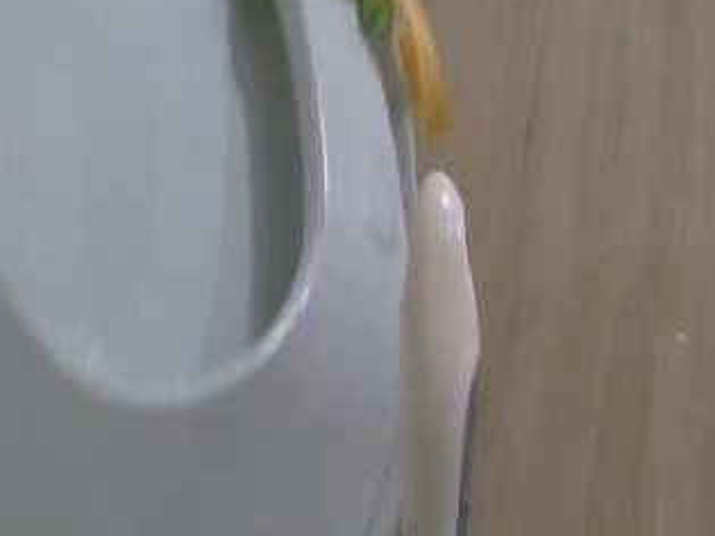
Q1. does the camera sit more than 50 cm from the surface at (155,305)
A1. No.

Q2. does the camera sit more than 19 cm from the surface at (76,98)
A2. Yes.

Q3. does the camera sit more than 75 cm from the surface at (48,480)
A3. No.

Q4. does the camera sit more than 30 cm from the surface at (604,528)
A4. Yes.

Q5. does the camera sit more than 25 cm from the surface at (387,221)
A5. Yes.

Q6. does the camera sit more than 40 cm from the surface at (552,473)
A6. Yes.

